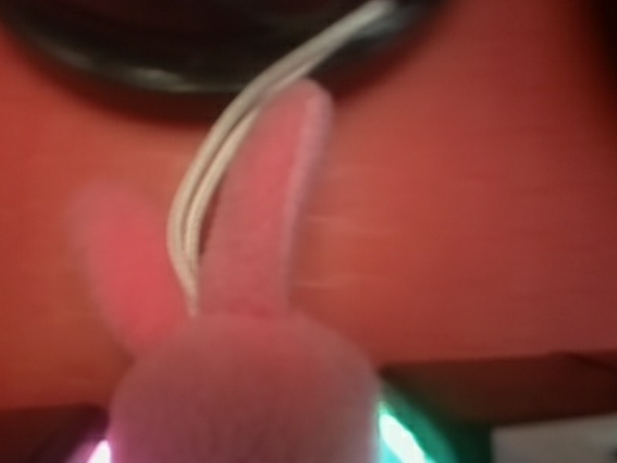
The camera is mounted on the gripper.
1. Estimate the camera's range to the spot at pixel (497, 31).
The spot at pixel (497, 31) sits about 4 inches away.
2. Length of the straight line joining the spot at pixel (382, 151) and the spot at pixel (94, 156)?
It's about 2 inches.
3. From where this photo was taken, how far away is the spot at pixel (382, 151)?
Approximately 4 inches.
